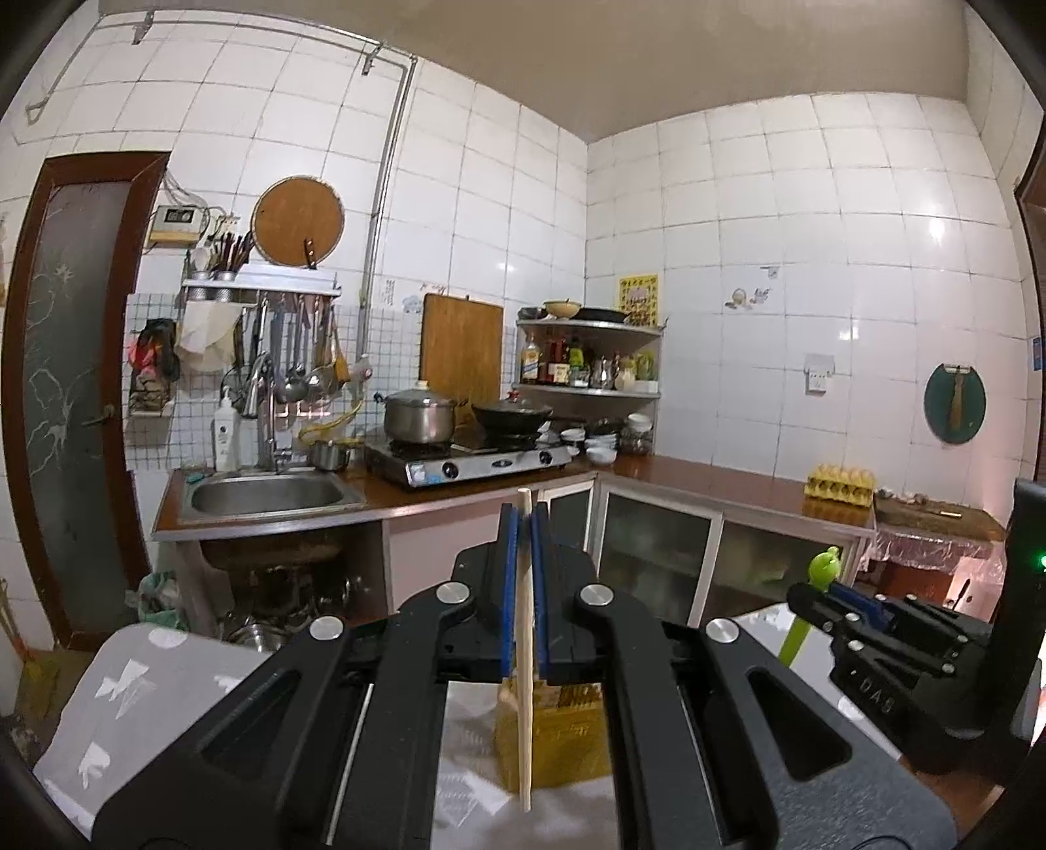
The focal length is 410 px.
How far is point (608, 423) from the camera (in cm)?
214.1
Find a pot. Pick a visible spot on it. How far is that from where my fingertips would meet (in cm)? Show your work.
Where the fingertips would meet: pixel (522, 522), depth ≈ 13.1 cm
Pot: pixel (419, 414), depth ≈ 127.0 cm
Ahead = object depth − fingertip depth = 127.0 − 13.1 = 113.9 cm
Right of the fingertips ≈ -33.2 cm
Down from the fingertips ≈ -4.0 cm
Distance = √(ahead² + right² + down²) = √(113.9² + (-33.2)² + (-4.0)²) = 118.7 cm
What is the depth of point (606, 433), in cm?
211.2
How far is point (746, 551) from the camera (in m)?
1.194
